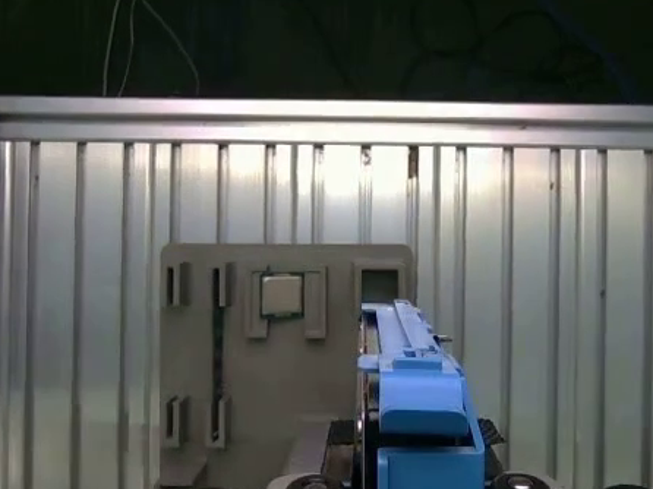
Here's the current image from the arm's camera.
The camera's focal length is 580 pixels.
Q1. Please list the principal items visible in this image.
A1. The image shows a ribbed metal surface, a grey-brown plate with raised fittings, a small square silver piece, a blue gripper and some thin cables.

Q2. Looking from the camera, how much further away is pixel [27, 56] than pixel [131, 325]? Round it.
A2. 88 cm

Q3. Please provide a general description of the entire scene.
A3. A blue gripper extends from the bottom of the view over a grey-brown plate with slots and raised holders, one of which contains a small square silver piece. The plate rests on a ribbed, reflective metal surface. Beyond the far edge of that surface, the background is dark, with a few thin cables visible.

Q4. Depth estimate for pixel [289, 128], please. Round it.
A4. 49 cm

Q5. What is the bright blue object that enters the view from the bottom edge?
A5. It appears to be part of the robot's gripper.

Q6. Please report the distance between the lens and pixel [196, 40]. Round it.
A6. 135 cm

